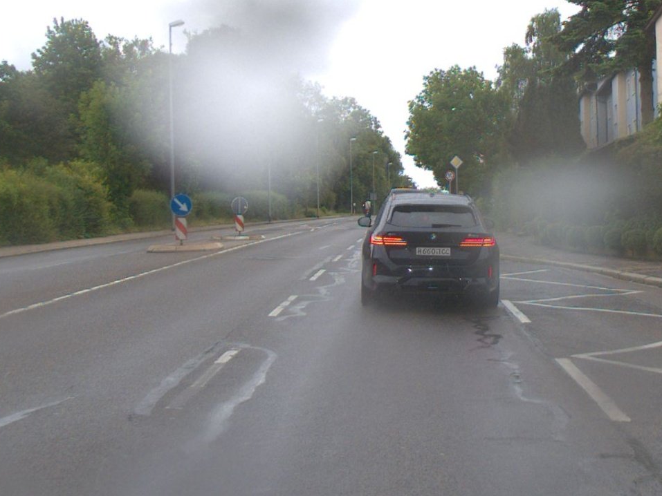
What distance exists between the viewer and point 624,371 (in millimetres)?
9595

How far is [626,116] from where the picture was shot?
226 ft

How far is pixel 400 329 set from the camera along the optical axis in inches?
498

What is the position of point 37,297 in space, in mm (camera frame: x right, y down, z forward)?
(-4222, 673, 16692)

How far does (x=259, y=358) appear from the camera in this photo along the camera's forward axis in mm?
10376

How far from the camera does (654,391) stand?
28.5 feet

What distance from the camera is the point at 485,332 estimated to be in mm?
14013

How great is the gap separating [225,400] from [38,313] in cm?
667

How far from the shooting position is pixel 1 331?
1257 cm

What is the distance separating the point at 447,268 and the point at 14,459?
8.17 metres

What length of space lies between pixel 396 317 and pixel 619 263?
999 cm

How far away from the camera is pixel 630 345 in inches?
442

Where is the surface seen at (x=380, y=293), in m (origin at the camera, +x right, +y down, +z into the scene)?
(0.63, 0.56, 14.20)

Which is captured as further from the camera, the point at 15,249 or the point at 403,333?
the point at 15,249

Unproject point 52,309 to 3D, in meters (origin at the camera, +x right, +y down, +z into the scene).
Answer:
(-3.57, 0.74, 14.85)

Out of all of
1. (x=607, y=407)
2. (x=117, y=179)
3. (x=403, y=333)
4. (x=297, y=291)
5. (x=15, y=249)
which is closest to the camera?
(x=607, y=407)

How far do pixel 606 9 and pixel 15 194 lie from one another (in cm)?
2218

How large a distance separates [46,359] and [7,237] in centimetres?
2998

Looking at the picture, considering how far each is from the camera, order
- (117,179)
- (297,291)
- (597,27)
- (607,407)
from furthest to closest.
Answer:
(117,179) > (597,27) > (297,291) > (607,407)

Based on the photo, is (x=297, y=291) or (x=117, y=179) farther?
(x=117, y=179)

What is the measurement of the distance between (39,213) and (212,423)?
35452mm

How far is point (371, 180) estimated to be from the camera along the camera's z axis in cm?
1415

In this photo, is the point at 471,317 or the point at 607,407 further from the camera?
the point at 471,317
